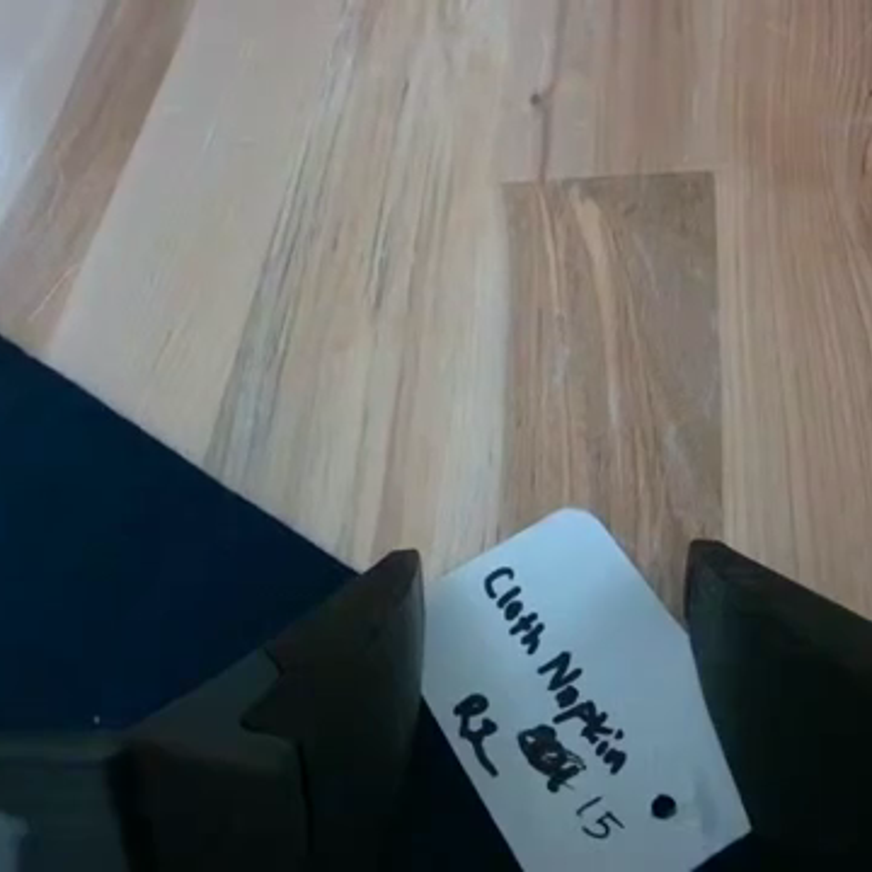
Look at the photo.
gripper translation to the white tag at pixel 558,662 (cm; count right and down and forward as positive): [0.1, 0.9, -0.7]
